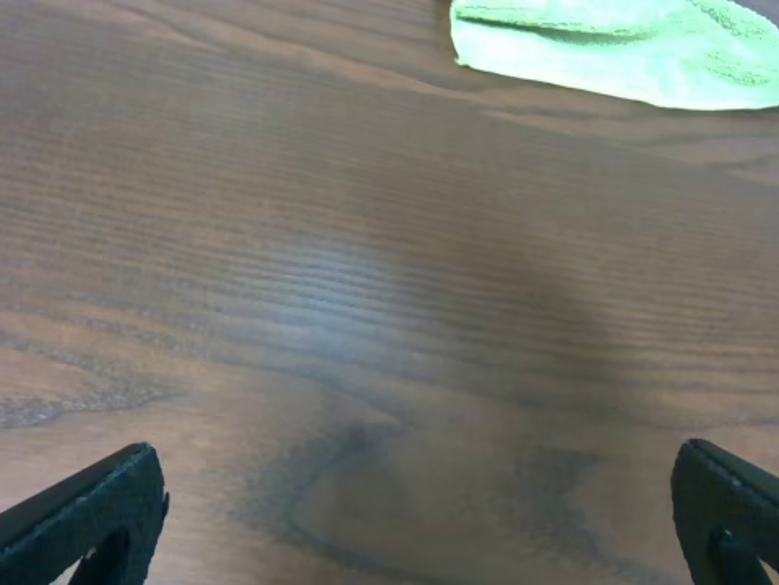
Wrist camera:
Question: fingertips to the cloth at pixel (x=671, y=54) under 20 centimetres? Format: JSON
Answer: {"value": false}

